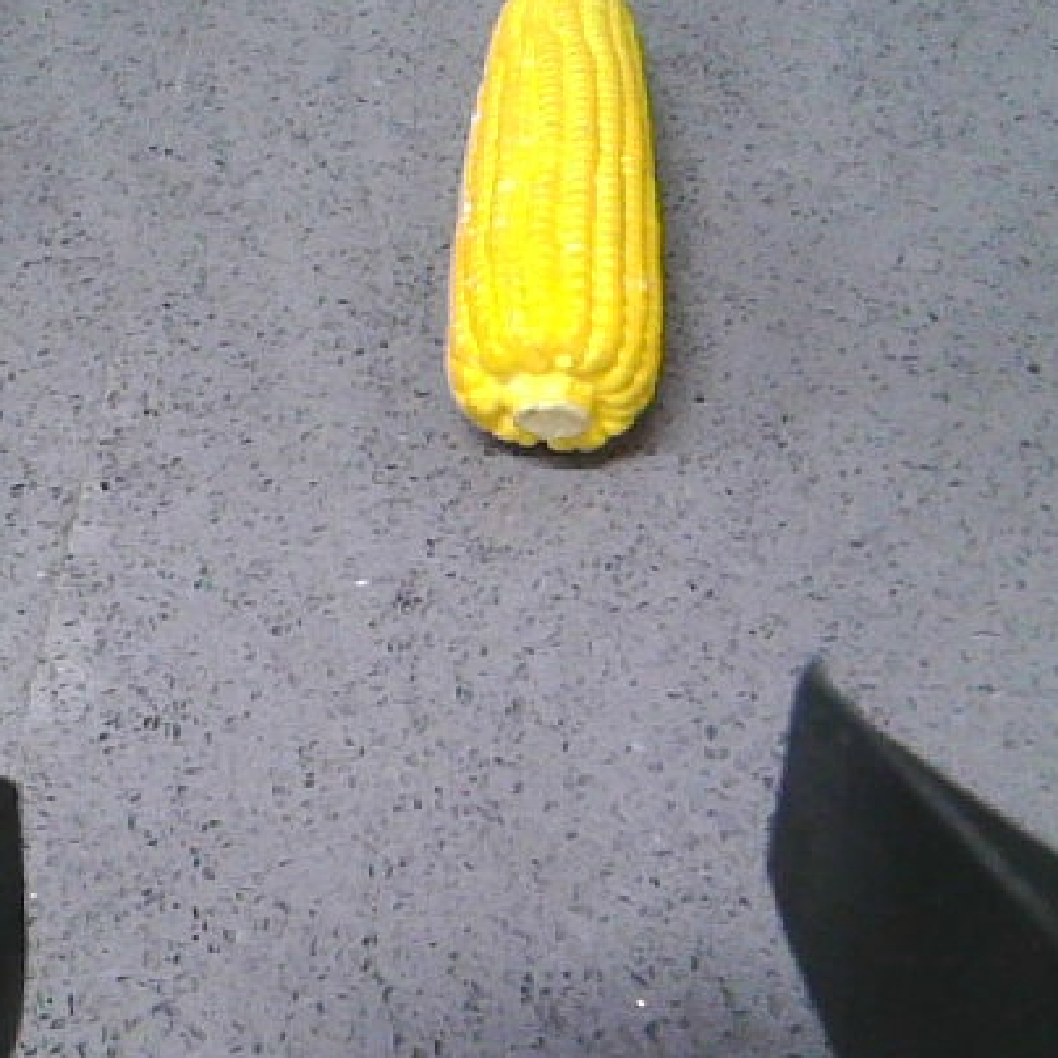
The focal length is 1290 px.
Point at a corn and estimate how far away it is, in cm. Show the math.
Position in the image: (561, 192)
Endpoints: (459, 196), (661, 196)
Size in pixels = 661 - 459 = 202 px
Physical size ≈ 5.0 cm
Depth = focal length × physical size / size in pixels = 1290 × 5.0 / 202 = 31.9 cm
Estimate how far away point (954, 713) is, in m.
0.28
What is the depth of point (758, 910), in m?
0.26
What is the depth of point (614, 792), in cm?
27.1
